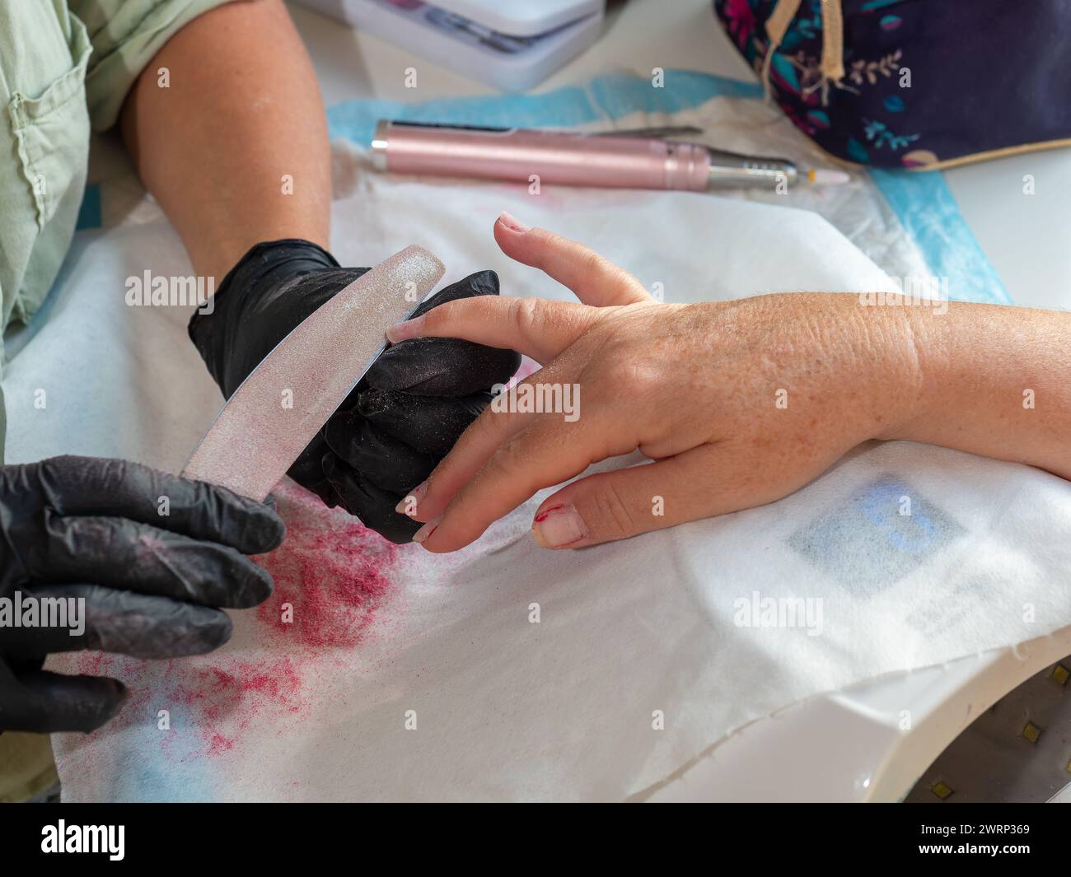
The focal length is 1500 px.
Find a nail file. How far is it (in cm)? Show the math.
Location: (309, 377)
Endpoints: (212, 482), (427, 250)
Size in the image = sqrt((427 - 212)**2 + (482 - 250)**2) = 316 px
Real size ~ 9.2 cm
Depth = focal length * real size / size in the image = 1500 * 9.2 / 316 = 43.7 cm
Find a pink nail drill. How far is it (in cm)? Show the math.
Location: (577, 157)
Endpoints: (371, 145), (847, 177)
Size in the image = sqrt((847 - 371)**2 + (177 - 145)**2) = 477 px
Real size ~ 18.6 cm
Depth = focal length * real size / size in the image = 1500 * 18.6 / 477 = 58.5 cm
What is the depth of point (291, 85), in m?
0.58
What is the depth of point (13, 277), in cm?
51.1
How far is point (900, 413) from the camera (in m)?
0.43
